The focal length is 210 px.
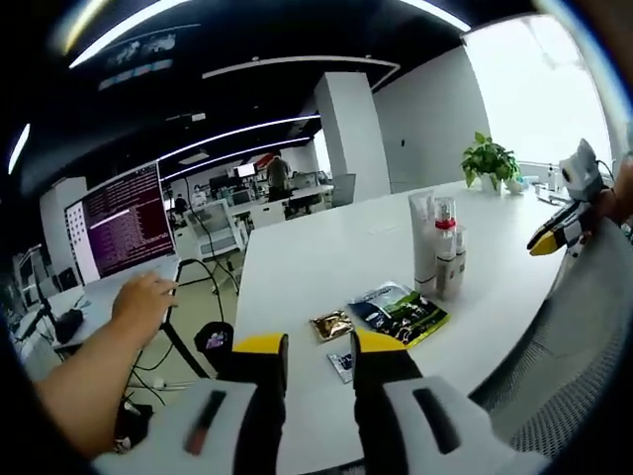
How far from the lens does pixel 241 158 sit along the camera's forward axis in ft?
16.31

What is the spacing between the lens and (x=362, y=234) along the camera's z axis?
735 millimetres

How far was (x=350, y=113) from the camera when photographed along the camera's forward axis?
2.80 metres

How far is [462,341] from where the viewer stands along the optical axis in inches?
8.52

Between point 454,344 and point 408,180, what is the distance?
12.495ft

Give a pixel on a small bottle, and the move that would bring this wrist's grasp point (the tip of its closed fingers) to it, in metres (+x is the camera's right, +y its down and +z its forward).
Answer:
(459, 263), offset (0.238, -0.007, 0.170)

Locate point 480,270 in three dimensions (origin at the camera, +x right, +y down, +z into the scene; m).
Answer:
(0.345, 0.071, 0.349)

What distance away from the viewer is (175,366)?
1.07 metres

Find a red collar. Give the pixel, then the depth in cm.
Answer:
(445, 224), 30.9 cm

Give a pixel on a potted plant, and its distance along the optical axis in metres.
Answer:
(490,157), 0.813 metres

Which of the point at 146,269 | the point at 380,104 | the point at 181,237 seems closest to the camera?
the point at 146,269

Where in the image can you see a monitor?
(119, 223)

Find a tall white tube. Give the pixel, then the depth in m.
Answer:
(423, 233), 0.301 m

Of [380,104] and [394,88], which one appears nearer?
[394,88]

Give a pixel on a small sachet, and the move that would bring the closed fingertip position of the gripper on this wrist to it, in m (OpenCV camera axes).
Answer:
(342,363), offset (0.033, 0.122, 0.124)

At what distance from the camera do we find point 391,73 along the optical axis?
2791mm

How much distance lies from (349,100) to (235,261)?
9.516 feet

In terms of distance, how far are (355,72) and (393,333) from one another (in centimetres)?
380.5

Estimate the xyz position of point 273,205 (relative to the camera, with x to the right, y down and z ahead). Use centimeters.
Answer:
(-57.0, -39.7, 249.0)

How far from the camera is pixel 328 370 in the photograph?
9.48 inches

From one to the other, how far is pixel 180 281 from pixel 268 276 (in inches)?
94.00

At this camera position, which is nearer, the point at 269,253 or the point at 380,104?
the point at 269,253

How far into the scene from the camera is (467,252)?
432 mm
